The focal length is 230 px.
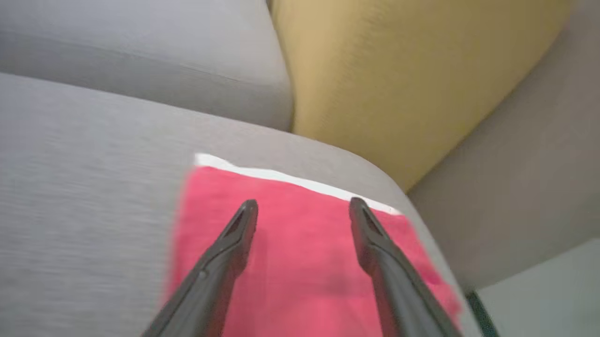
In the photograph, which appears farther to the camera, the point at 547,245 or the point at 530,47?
the point at 547,245

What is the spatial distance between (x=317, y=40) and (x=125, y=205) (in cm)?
41.9

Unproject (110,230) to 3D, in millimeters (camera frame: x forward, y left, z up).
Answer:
(126, 106, -24)

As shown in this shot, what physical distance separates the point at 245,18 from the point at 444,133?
53.4 cm

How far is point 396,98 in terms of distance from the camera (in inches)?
13.92

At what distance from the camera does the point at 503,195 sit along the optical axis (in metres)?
0.397

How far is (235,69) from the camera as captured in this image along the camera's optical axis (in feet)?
1.278

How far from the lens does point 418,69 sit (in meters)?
0.321

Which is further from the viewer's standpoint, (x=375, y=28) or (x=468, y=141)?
(x=468, y=141)

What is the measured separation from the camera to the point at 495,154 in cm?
41.7

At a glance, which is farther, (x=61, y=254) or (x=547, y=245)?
(x=547, y=245)

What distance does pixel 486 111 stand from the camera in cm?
39.0

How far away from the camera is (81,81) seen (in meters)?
0.311

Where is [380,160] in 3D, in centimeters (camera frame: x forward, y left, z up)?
(44.6, -15.5, 5.2)

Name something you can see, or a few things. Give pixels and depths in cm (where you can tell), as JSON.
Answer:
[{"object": "grey cushion", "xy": [84, 187], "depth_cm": 13.6}, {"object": "garment", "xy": [300, 281]}]

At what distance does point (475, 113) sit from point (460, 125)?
0.029 metres

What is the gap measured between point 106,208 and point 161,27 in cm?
37.6

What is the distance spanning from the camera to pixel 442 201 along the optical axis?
0.503 m
